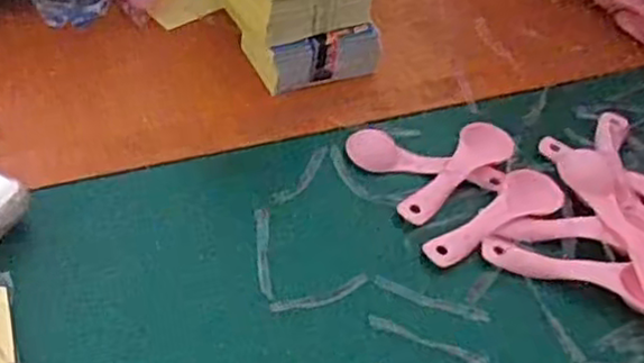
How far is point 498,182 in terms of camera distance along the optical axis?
557 millimetres

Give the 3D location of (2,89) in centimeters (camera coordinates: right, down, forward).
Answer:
(-23.5, -6.7, 52.0)

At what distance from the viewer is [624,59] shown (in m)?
0.70

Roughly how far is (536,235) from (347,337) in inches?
6.05

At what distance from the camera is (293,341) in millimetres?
444

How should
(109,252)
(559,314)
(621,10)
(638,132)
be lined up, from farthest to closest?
(621,10) → (638,132) → (559,314) → (109,252)

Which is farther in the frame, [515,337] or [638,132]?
[638,132]

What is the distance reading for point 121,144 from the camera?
1.684ft

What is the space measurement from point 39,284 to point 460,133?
31.5 centimetres

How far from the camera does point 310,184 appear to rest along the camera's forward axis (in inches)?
20.64

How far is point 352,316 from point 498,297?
0.311 feet

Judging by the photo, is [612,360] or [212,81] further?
[212,81]

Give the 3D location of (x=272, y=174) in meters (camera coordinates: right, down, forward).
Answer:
(-0.036, -0.005, 0.519)

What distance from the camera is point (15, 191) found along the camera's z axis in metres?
0.43

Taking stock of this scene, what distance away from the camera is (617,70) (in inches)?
27.08

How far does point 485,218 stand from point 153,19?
0.988 feet

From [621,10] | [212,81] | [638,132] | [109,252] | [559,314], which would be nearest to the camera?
[109,252]

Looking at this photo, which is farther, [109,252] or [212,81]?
[212,81]

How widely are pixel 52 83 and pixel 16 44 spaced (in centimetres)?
5.6

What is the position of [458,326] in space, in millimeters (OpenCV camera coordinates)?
(76, 84, 478)

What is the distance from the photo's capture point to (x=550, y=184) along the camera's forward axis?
56.1cm

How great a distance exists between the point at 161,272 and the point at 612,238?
0.29 meters

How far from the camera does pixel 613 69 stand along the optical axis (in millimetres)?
685
